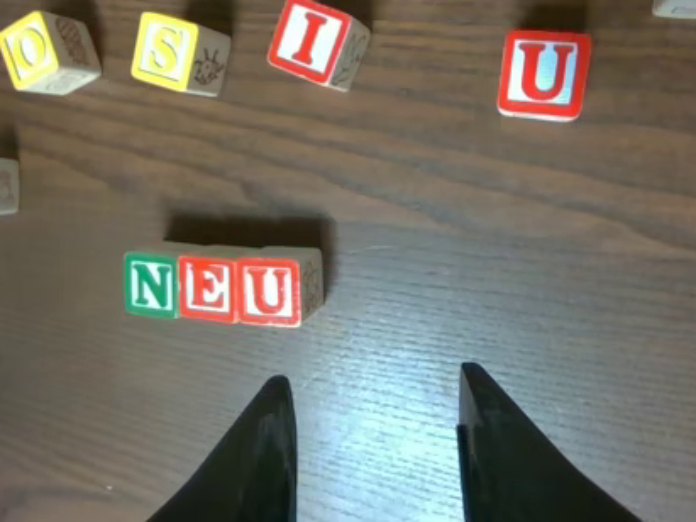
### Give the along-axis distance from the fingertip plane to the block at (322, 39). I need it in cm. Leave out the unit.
16.1

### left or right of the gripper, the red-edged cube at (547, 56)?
right

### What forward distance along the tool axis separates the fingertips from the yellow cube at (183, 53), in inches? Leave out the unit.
6.9

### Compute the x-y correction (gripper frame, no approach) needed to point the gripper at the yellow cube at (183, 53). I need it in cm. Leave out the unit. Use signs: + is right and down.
[-7.9, -3.5]

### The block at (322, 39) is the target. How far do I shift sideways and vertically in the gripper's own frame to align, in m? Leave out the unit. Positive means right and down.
[-0.016, -0.043]

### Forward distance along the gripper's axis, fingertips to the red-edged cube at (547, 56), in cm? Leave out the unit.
13.5

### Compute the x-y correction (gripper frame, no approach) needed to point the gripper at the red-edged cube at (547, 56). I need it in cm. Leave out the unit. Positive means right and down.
[6.8, -4.0]

